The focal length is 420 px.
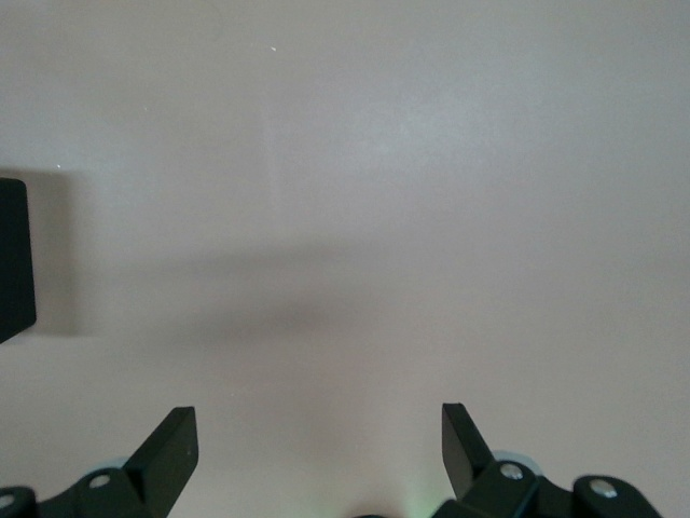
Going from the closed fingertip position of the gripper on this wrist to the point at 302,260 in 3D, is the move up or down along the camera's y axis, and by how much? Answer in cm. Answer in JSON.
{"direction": "up", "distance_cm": 6.0}

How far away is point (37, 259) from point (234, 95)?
15.48 inches

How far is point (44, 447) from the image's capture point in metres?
0.693

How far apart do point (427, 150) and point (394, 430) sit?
1.437 ft

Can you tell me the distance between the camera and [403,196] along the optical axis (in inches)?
23.68

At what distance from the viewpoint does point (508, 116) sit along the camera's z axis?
0.577 metres

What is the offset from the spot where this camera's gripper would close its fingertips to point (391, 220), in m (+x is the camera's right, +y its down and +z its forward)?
(0.075, -0.118, 0.444)

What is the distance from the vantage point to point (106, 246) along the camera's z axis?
625 mm

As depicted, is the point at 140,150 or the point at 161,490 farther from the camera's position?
the point at 140,150

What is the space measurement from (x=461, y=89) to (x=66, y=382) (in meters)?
0.758

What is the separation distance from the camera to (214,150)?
595 mm

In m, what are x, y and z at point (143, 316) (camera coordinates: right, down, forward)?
(-0.317, 0.087, 0.645)

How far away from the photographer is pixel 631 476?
0.676 meters

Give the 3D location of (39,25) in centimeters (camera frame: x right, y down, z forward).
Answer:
(-42.2, -32.2, 56.8)

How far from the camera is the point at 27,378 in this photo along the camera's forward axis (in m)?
0.669

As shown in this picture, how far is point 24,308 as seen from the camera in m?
0.611

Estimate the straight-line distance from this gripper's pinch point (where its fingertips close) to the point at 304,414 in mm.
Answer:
543

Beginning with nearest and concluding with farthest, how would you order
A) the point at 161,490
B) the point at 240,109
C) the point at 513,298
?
the point at 161,490 → the point at 240,109 → the point at 513,298

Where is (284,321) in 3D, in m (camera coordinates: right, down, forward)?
(-0.098, 0.093, 0.641)

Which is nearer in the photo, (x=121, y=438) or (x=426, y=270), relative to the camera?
(x=426, y=270)

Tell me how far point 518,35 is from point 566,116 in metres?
0.128

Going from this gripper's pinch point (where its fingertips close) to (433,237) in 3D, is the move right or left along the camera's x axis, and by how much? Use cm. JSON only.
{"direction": "right", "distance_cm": 13.7}

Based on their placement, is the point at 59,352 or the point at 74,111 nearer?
the point at 74,111

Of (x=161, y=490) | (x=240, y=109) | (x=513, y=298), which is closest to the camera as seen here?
(x=161, y=490)

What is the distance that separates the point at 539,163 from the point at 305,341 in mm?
431

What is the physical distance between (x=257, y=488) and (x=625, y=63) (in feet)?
2.792

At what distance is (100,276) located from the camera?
0.634 metres
